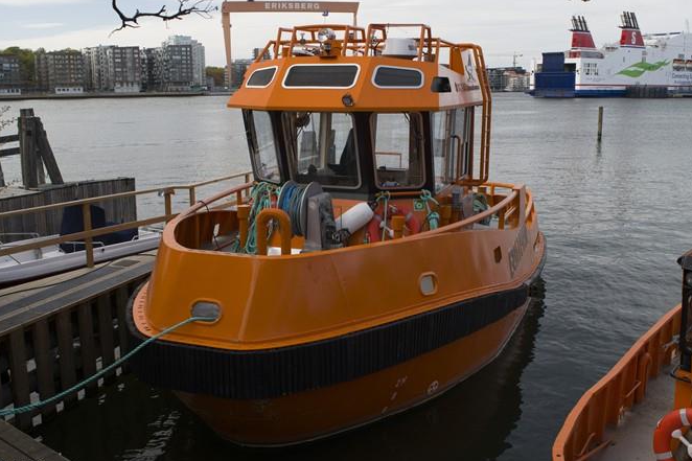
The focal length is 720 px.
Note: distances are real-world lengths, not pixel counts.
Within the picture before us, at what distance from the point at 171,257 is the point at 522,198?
498 cm

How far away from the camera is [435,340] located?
7.11 metres

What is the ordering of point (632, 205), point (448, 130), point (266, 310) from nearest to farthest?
point (266, 310), point (448, 130), point (632, 205)

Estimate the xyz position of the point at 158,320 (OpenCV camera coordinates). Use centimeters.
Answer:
(-171, 82, 655)

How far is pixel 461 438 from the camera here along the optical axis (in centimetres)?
800

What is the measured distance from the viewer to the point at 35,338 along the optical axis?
801 cm

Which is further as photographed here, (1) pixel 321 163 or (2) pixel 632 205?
(2) pixel 632 205

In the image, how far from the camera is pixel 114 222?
51.1ft

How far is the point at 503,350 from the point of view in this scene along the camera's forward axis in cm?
1030

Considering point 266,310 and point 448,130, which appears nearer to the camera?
point 266,310

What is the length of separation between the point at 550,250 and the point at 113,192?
1033cm

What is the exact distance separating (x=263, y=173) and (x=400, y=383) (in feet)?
9.86

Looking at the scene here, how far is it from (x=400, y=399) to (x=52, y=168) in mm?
11645

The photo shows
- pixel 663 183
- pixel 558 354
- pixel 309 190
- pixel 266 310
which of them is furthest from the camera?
pixel 663 183

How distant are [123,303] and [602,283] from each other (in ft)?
31.1

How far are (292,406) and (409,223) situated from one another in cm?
253

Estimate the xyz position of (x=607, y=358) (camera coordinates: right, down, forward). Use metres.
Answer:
(3.85, 1.88, 10.55)

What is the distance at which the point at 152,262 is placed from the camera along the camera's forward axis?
10.5 m

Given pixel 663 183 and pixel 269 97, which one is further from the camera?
pixel 663 183

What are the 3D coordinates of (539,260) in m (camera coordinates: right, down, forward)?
(3.14, 0.49, 11.60)

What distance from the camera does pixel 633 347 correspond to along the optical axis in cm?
682

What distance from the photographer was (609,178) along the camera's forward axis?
30.7 m

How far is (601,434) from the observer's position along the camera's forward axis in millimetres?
6123
